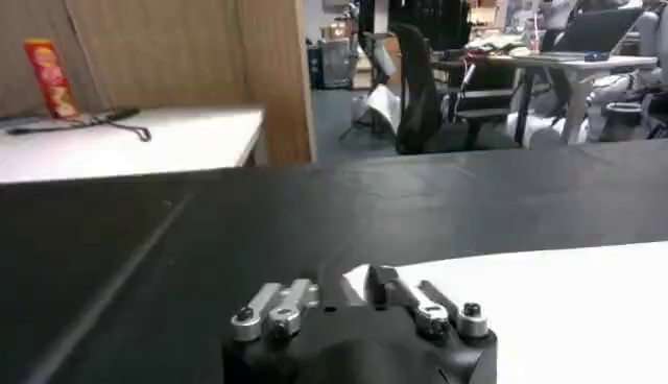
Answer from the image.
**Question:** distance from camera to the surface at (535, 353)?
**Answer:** Roughly 20.9 cm

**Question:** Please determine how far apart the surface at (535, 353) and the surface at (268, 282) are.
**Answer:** Roughly 19.7 cm

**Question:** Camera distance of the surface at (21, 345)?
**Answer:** Roughly 24.3 cm

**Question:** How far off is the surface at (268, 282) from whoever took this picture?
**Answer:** Roughly 29.0 cm

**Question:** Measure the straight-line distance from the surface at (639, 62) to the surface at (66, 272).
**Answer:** Roughly 190.2 cm

